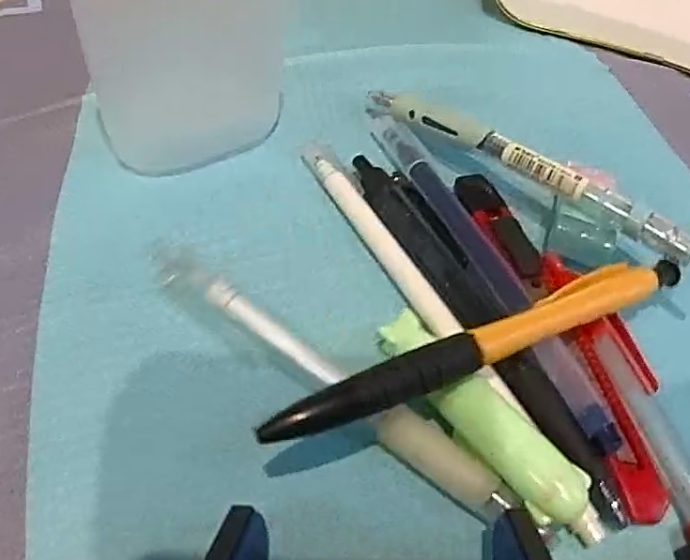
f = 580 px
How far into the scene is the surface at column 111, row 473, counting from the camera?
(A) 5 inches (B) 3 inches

A

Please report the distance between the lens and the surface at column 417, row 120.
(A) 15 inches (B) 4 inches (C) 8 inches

C

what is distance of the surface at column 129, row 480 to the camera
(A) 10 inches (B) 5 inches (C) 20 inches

B

